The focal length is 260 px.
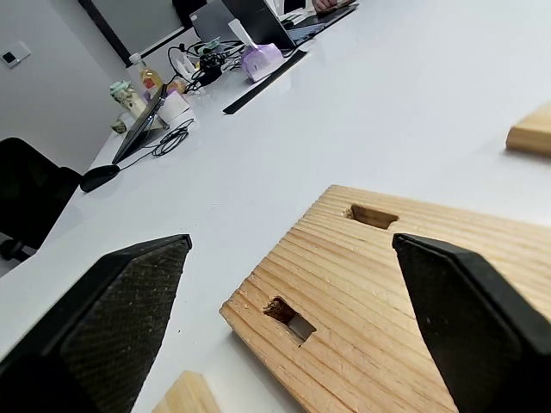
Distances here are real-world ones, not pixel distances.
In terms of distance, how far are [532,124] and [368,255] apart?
161 mm

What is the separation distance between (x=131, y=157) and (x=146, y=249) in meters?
0.799

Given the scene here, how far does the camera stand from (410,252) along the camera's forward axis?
0.085 m

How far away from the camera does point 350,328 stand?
0.135 m

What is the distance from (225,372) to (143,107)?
3.384ft

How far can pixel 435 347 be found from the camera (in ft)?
0.238

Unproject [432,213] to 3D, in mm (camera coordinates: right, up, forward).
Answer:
(93, 6, 164)

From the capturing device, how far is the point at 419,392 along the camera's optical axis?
0.349 feet

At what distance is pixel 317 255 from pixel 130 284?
5.02 inches

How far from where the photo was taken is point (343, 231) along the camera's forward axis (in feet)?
0.599

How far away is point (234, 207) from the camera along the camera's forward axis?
31.9 cm

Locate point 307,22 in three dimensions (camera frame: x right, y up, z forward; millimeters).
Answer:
(85, 717, 935)

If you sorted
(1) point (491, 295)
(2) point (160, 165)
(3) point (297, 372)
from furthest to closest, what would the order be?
(2) point (160, 165)
(3) point (297, 372)
(1) point (491, 295)

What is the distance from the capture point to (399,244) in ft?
0.304

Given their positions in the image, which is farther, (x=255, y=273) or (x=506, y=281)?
(x=255, y=273)

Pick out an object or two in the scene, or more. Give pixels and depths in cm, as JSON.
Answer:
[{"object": "board", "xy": [387, 285], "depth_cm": 14.4}]

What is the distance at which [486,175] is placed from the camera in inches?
7.87

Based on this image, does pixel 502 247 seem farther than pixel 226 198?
No
